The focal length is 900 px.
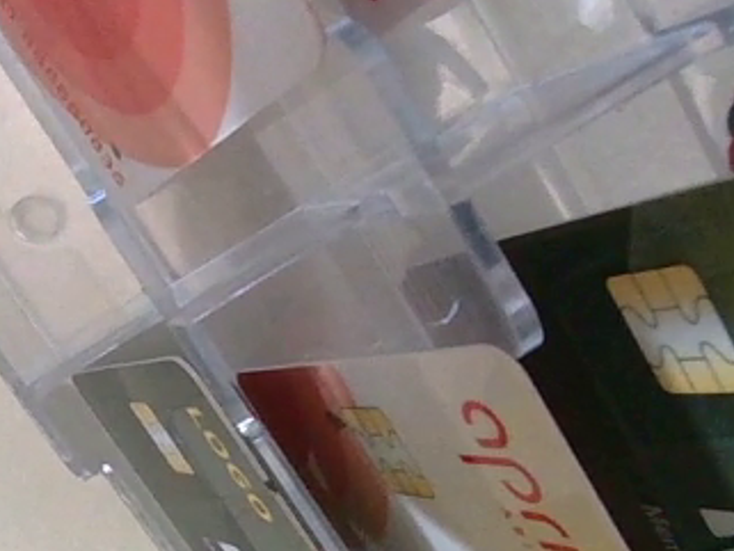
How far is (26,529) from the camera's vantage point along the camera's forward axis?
138 mm

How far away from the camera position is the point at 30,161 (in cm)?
12.9

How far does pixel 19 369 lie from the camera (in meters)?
0.133

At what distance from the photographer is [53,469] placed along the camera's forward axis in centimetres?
13.7

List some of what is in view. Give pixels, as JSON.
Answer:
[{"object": "red circle", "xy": [346, 474]}, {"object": "clear plastic stand", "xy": [298, 206]}]

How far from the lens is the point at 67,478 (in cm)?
13.7
